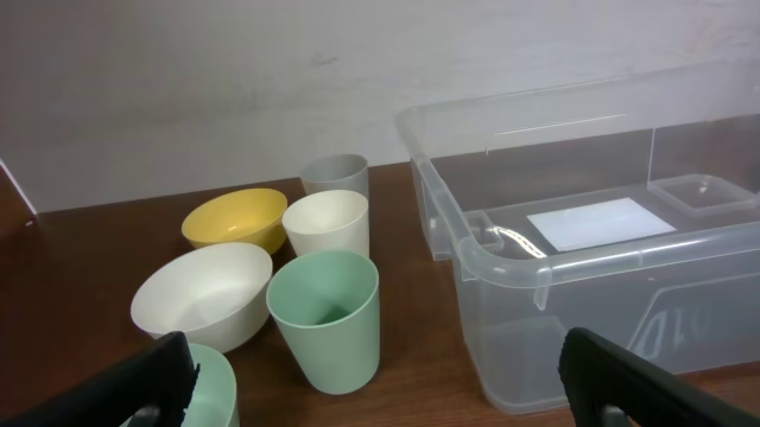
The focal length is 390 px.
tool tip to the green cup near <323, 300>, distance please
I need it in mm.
210 millimetres.

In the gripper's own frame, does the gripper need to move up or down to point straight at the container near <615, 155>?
Down.

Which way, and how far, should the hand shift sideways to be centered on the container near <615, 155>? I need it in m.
0.266 metres to the right.

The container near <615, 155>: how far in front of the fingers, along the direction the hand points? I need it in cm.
35.2 centimetres.

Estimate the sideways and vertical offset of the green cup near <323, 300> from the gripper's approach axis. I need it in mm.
45 millimetres to the left; 118 millimetres down.

